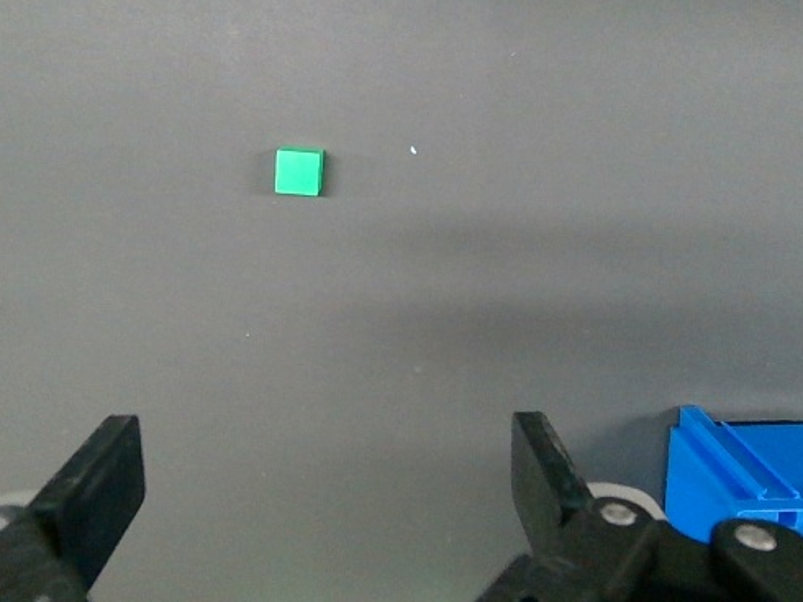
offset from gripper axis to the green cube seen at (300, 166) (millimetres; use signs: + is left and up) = [47, 71]
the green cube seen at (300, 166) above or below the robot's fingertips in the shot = above
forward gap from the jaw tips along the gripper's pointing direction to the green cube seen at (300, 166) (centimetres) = 37
